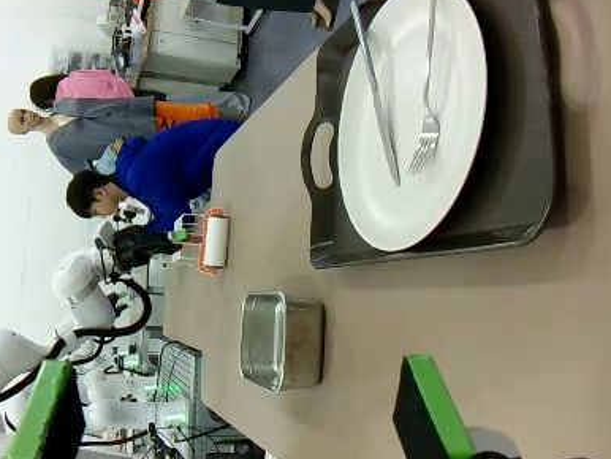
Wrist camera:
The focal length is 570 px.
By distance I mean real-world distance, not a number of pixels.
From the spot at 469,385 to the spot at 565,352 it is eleven centimetres.
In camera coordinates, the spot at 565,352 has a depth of thirty-five centimetres.
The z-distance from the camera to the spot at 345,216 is sixty-seven centimetres.
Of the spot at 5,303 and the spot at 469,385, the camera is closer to the spot at 469,385.
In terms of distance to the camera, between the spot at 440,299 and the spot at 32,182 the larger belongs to the spot at 32,182.
